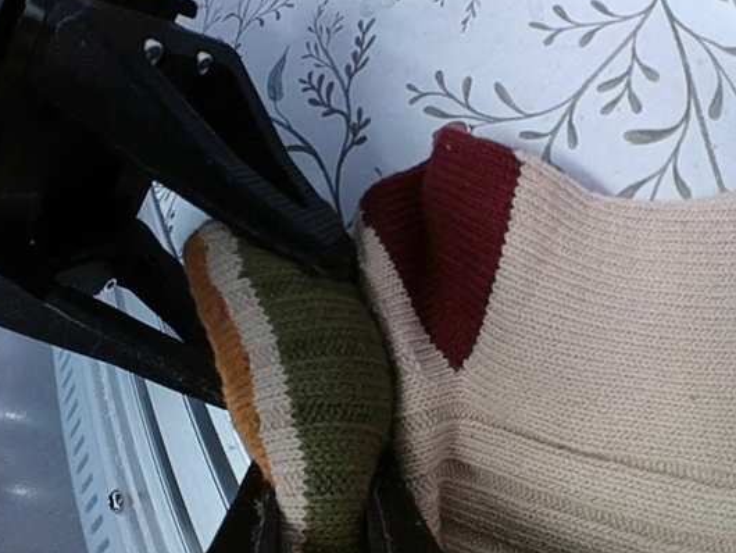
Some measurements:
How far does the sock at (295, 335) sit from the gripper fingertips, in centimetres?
3.5 centimetres

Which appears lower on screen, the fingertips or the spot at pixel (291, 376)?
the fingertips

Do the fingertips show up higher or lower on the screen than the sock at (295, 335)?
lower

